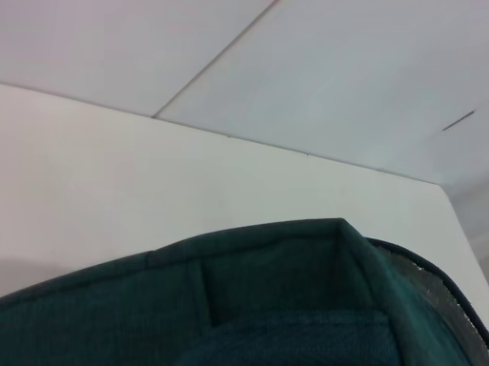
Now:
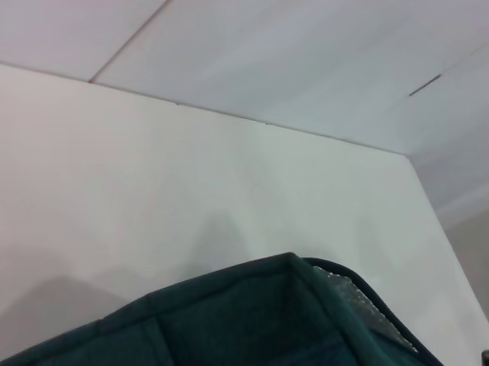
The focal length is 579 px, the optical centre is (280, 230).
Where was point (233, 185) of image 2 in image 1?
[276, 211]
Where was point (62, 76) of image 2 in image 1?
[131, 112]
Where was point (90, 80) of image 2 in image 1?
[153, 116]
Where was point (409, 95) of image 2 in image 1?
[444, 130]
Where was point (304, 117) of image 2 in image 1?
[343, 149]
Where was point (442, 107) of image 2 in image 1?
[476, 141]
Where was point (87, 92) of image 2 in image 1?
[152, 126]
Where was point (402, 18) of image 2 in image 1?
[438, 61]
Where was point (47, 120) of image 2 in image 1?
[118, 150]
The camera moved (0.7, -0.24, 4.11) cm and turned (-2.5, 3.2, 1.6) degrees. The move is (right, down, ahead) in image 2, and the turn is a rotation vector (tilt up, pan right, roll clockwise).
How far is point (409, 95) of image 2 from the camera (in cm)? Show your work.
Match in image 1: (444, 130)
Lens distortion: small
Corrected for the turn = (444, 130) rotated by (2.5, -3.2, -1.6) degrees = (408, 101)
Shift in y = 101 - 95 = 6 px, too small to triangulate
Depth by eye ≈ 69.7 cm
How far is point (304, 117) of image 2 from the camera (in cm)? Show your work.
Match in image 1: (343, 149)
Lens distortion: small
Corrected for the turn = (343, 149) rotated by (2.5, -3.2, -1.6) degrees = (308, 122)
Shift in y = 122 - 117 = 5 px, too small to triangulate
Depth by eye ≈ 65.0 cm
